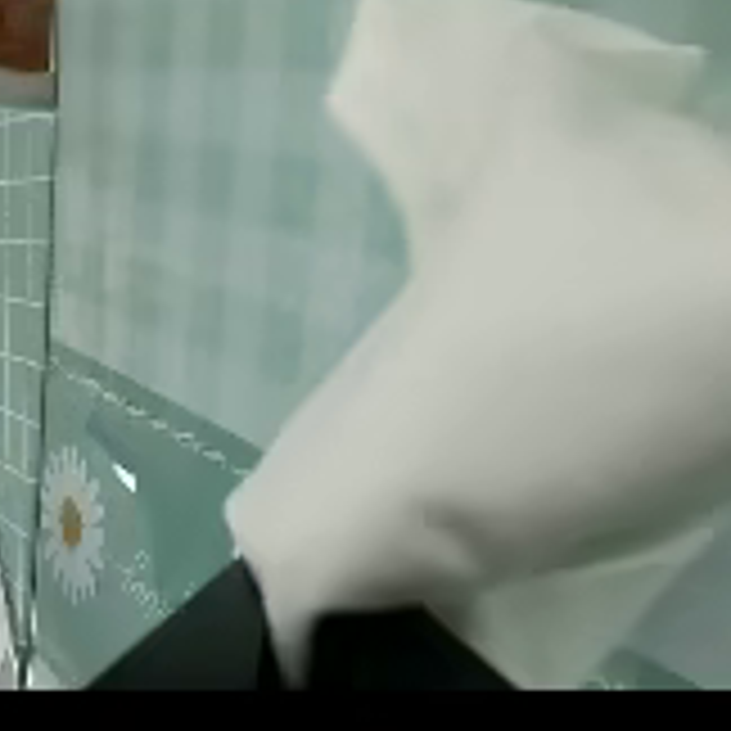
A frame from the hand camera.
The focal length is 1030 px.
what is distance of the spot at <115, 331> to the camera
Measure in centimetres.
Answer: 69.6 cm
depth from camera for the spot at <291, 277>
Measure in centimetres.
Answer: 53.1 cm
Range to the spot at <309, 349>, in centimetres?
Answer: 52.3 cm
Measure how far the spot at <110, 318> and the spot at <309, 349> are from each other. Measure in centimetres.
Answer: 23.0 cm
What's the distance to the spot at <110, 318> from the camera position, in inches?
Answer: 27.5 in
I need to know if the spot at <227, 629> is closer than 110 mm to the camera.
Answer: no
